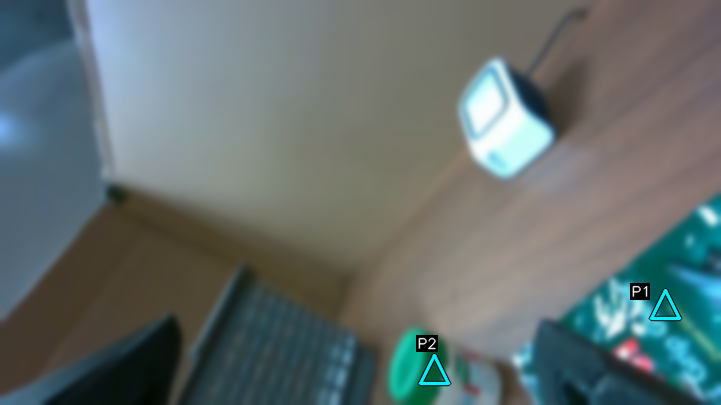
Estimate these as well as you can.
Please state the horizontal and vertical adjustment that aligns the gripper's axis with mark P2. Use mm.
right 64 millimetres, down 184 millimetres

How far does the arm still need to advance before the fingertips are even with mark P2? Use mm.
147 millimetres

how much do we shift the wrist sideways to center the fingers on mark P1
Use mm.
right 177 millimetres

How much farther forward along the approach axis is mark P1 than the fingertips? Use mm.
95 millimetres

